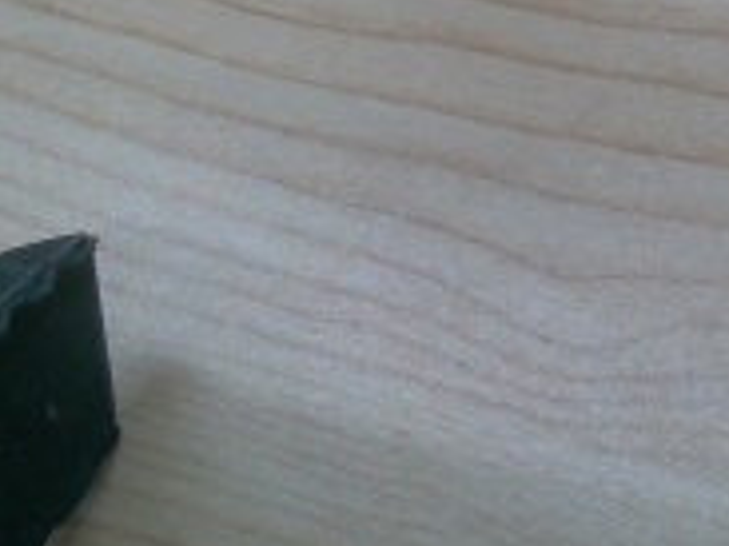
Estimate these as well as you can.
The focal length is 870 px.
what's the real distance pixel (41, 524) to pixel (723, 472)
Roughly 6.7 centimetres.

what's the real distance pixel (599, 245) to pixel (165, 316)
Roughly 5.3 centimetres.

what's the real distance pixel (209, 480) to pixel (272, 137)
Roughly 4.3 centimetres.

